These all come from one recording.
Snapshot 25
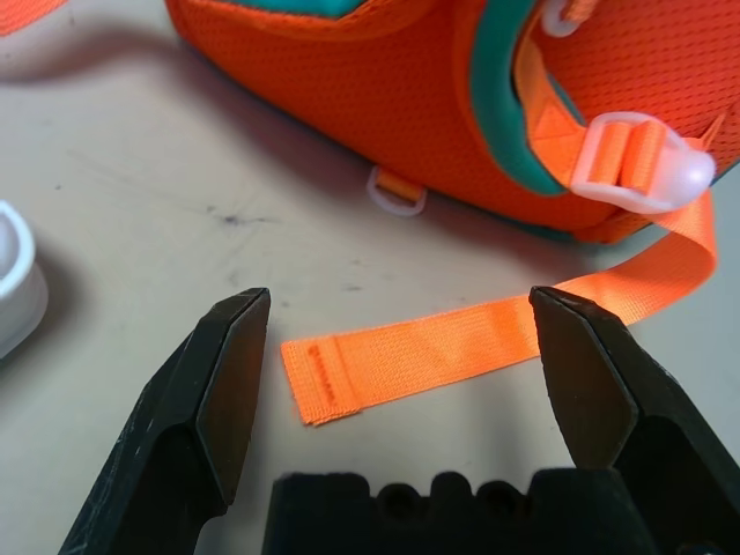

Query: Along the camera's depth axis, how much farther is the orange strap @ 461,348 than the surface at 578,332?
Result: ~6.3 centimeters
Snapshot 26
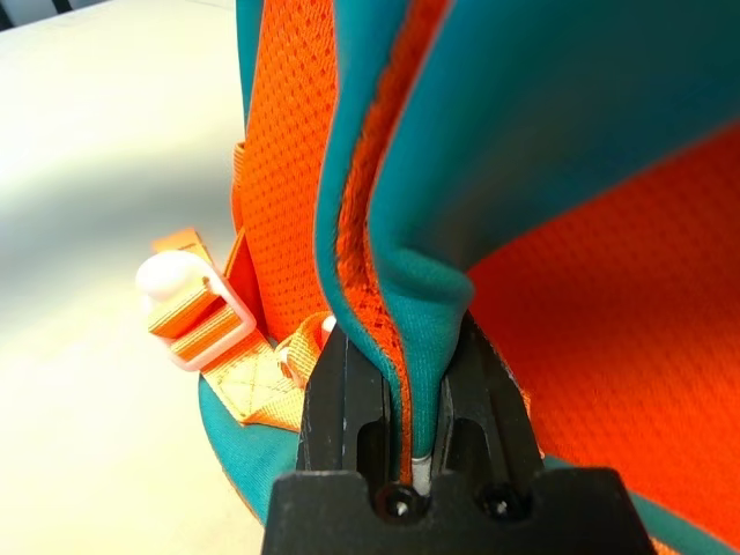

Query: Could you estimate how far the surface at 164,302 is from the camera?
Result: ~13.3 centimeters
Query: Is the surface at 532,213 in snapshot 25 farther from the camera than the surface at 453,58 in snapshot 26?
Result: yep
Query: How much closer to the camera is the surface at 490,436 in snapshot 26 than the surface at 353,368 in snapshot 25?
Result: 6.6 centimeters
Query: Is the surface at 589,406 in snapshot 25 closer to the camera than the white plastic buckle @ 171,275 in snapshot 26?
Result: yep
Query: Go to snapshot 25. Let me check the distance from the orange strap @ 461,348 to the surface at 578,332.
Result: ~6.6 centimeters
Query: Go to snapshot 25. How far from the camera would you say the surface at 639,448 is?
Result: ~7.8 centimeters
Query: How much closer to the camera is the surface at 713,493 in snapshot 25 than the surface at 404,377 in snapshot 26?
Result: 2.3 centimeters
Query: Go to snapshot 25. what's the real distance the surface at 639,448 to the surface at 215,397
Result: ~7.5 centimeters
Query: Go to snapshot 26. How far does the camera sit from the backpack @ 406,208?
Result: ~7.6 centimeters
